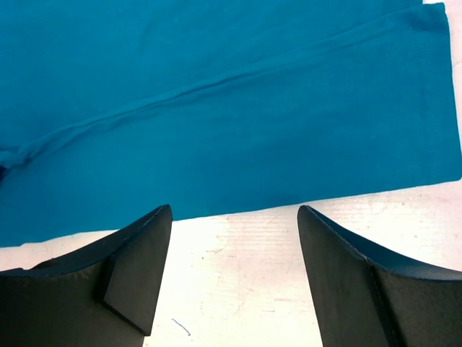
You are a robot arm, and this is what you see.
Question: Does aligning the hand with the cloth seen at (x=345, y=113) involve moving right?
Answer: yep

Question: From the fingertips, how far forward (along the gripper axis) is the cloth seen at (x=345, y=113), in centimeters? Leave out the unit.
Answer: 9.6

